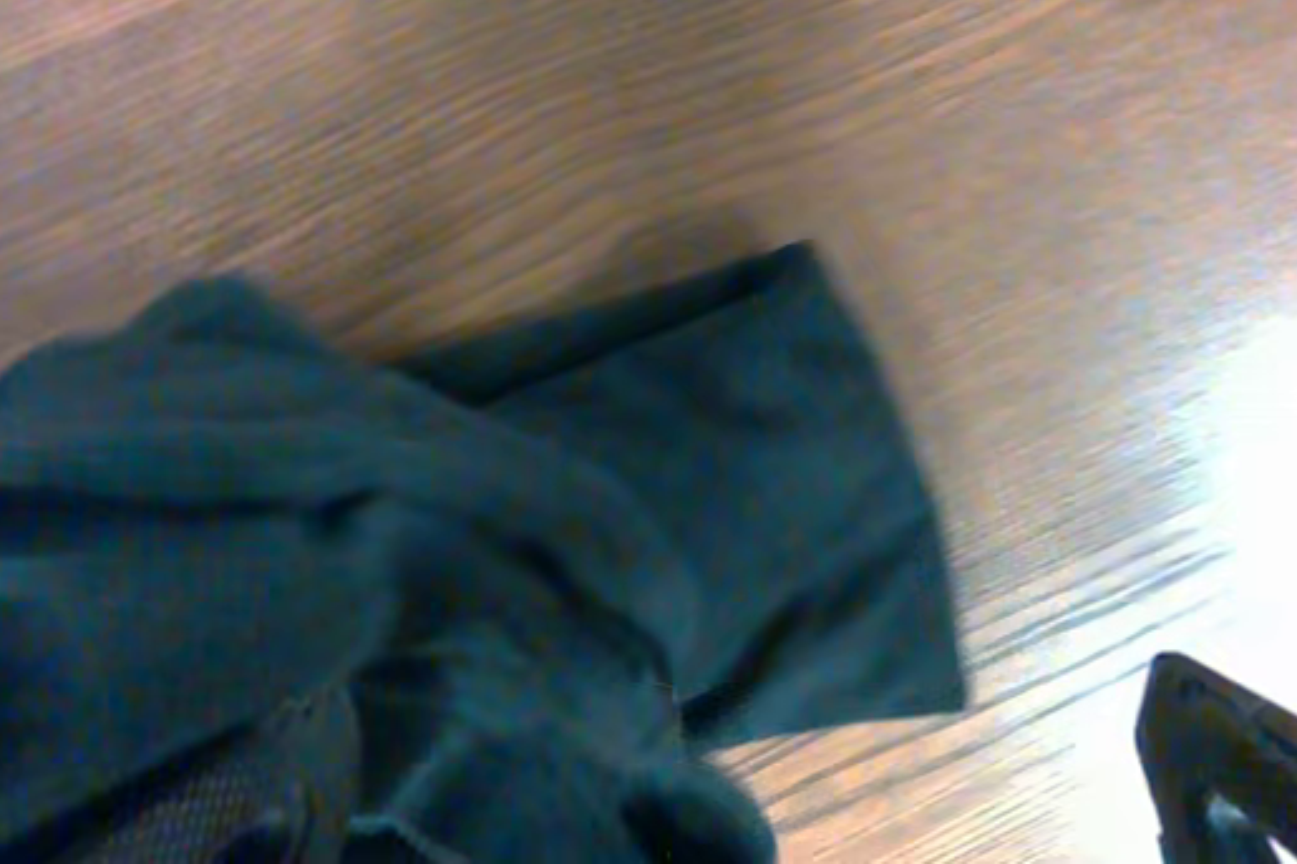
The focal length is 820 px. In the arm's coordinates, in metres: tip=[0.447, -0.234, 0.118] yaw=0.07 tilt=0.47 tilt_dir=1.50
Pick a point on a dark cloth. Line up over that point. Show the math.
Dark cloth: at (570, 532)
Going straight down, the gripper lands at: (720, 557)
Error right in the image ≈ -0.035 m
Error up in the image ≈ 0.006 m
Image right, in the arm's axes = (cos(yaw), sin(yaw)) = (cos(0.07), sin(0.07)) = (0.998, 0.070)
Image up, in the arm's axes = (-sin(yaw), cos(yaw)) = (-0.070, 0.998)
Move = error right * image right + error up * image up = -0.035 * (0.998, 0.070) + 0.006 * (-0.070, 0.998) = (-0.035, 0.004) m
New position = tip + move = (0.447, -0.234) + (-0.035, 0.004) = (0.412, -0.230) m
Length of the move = sqrt((-0.035)^2 + 0.004^2) = 0.035 m
Lined up before moving (within 0.02 m)? 0.035 >= 0.02, so no
